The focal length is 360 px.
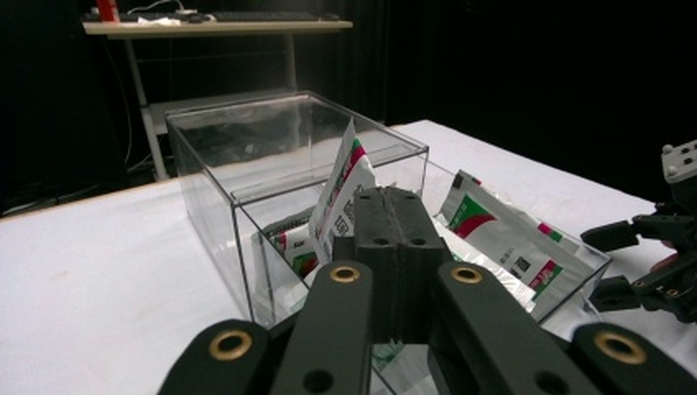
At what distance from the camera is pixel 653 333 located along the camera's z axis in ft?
1.153

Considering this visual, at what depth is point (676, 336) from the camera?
0.349m
